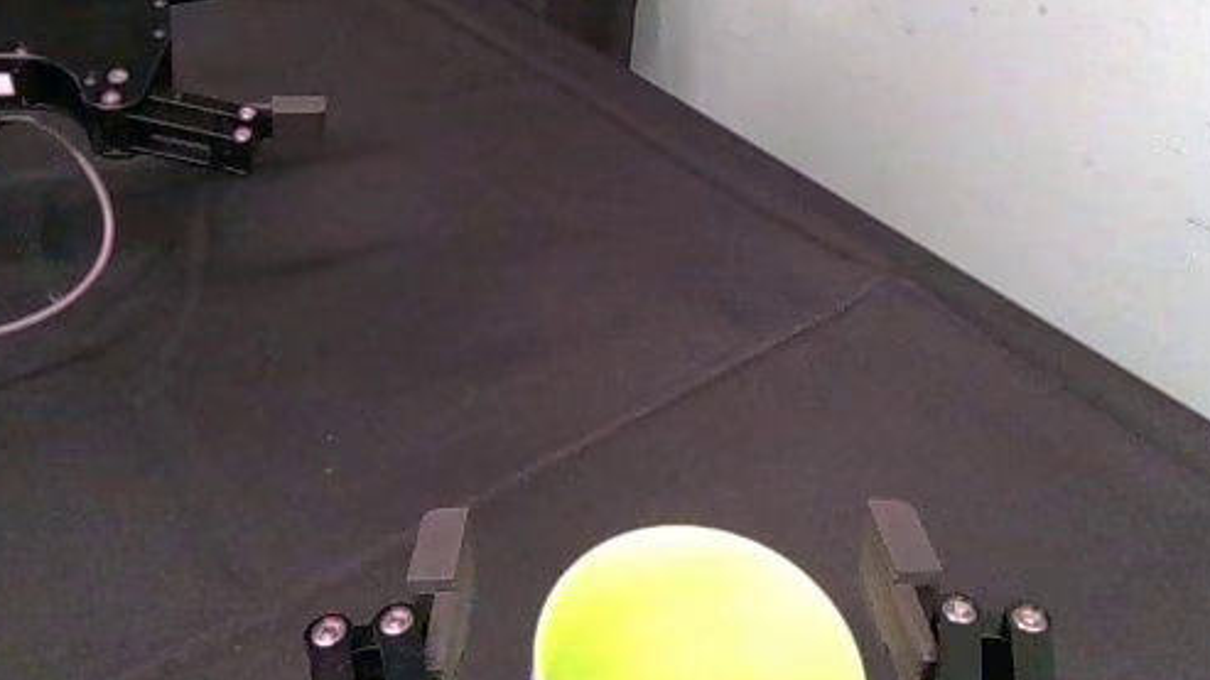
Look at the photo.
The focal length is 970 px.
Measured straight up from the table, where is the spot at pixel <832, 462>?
0.0 centimeters.
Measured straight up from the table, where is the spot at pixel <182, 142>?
9.2 centimeters.
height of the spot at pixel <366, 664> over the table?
13.3 centimeters.
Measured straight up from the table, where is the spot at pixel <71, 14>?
12.5 centimeters.
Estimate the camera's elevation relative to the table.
26.0 centimeters.
